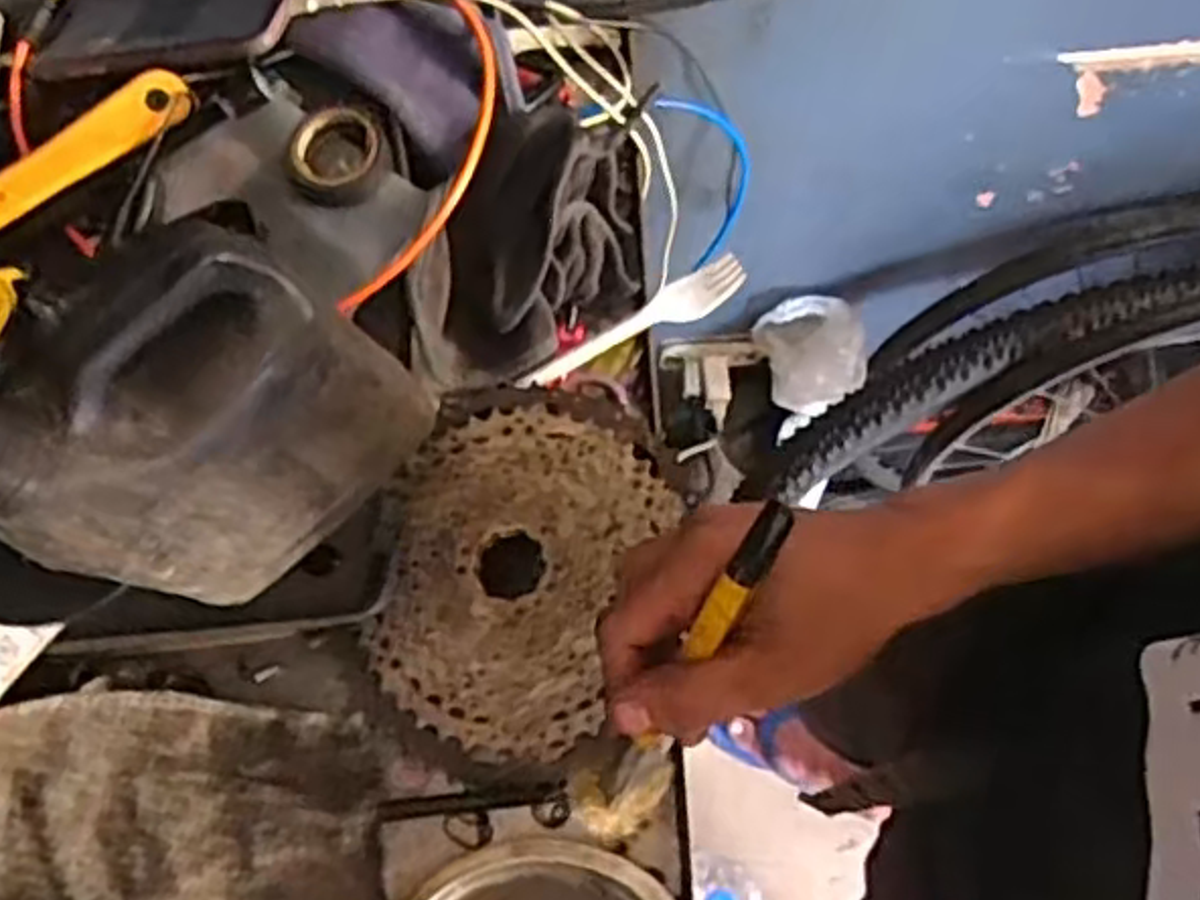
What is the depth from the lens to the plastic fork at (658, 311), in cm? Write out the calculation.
Edges: (519, 385), (744, 268)
Real size across the line of sight: about 14.0 cm
Size in the image = sqrt((744 - 519)^2 + (385 - 268)^2) = 254 px
Focal length: about 1130 px
Depth = focal length * real size / size in the image = 1130 * 14.0 / 254 = 62.3 cm
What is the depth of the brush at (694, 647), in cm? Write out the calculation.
Edges: (786, 503), (571, 808)
Real size across the line of sight: about 14.5 cm
Size in the image = sqrt((786 - 571)^2 + (808 - 503)^2) = 373 px
Depth = focal length * real size / size in the image = 1130 * 14.5 / 373 = 43.9 cm
